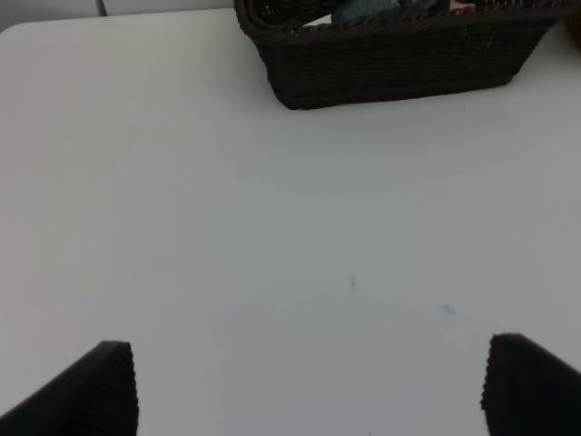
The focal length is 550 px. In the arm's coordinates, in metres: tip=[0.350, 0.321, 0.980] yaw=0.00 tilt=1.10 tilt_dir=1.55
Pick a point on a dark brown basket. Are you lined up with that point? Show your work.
Dark brown basket: pixel (404, 56)
Where the gripper would land if lowered straight down: below the image
Error right in the image ≈ 0.094 m
Error up in the image ≈ 0.332 m
Image right, in the arm's axes = (cos(yaw), sin(yaw)) = (cos(0.00), sin(0.00)) = (1.000, 0.000)
Image up, in the arm's axes = (-sin(yaw), cos(yaw)) = (0.000, 1.000)
Move = error right * image right + error up * image up = 0.094 * (1.000, 0.000) + 0.332 * (0.000, 1.000) = (0.094, 0.332) m
Goal = tip + move = (0.350, 0.321) + (0.094, 0.332) = (0.444, 0.653) m
Length of the move = sqrt(0.094^2 + 0.332^2) = 0.345 m
Lined up (within 0.02 m)? 0.345 >= 0.02, so no
